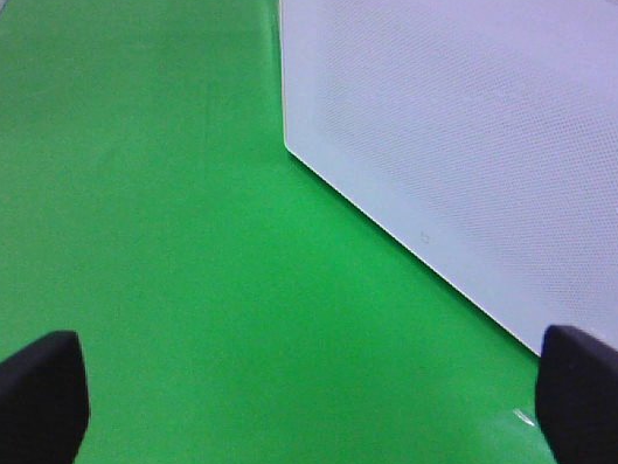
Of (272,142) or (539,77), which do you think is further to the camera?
(272,142)

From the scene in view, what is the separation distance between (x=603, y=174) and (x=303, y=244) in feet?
0.818

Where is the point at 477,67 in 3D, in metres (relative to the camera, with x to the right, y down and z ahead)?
(0.094, -0.092, 0.321)

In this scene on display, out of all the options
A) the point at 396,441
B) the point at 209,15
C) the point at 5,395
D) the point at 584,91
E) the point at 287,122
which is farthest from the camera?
the point at 209,15

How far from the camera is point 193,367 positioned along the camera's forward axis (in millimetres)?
407

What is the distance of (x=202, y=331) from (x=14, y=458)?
33.5 cm

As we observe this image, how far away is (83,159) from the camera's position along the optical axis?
56.0 centimetres

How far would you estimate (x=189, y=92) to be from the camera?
0.632 meters

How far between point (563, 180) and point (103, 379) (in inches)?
12.56

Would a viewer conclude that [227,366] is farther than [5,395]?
Yes

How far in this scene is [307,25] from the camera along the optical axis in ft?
1.416

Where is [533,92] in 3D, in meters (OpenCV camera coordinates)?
(0.117, -0.073, 0.300)

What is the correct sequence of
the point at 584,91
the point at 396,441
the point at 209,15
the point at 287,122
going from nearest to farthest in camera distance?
the point at 584,91, the point at 396,441, the point at 287,122, the point at 209,15

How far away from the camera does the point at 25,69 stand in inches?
26.19

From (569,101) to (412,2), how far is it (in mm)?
110

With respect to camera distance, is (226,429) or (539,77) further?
(226,429)

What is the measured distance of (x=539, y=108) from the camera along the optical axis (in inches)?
11.88

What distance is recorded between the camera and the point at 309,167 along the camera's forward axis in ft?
1.766

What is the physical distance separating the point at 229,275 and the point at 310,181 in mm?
127

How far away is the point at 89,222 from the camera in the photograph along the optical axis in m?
0.502

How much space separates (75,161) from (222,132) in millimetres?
143

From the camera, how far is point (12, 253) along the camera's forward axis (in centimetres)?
48.0

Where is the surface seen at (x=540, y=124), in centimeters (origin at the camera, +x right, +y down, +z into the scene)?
(12.3, -5.7, 30.6)
